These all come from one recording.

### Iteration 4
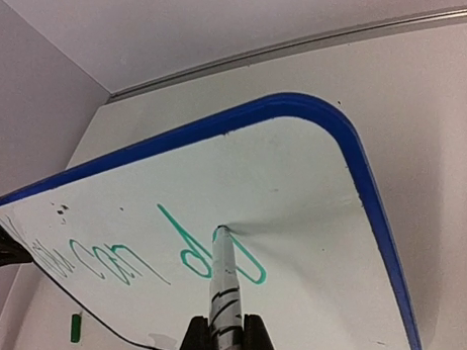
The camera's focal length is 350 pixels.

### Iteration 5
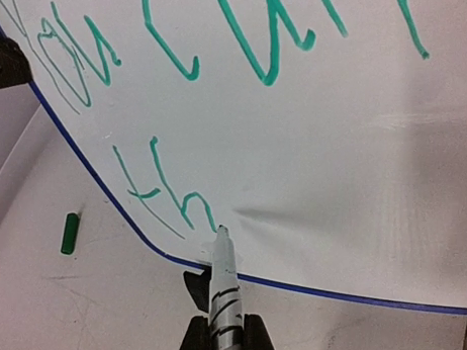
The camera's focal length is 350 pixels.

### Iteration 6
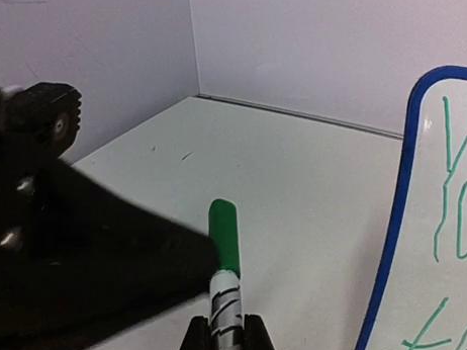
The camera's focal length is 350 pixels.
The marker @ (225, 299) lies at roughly ten centimetres from the camera.
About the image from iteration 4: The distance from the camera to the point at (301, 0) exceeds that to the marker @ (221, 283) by thirty-four centimetres.
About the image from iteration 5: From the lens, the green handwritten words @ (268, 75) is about nine centimetres away.
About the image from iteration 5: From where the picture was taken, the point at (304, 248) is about fourteen centimetres away.
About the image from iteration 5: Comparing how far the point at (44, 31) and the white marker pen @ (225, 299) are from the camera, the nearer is the white marker pen @ (225, 299).
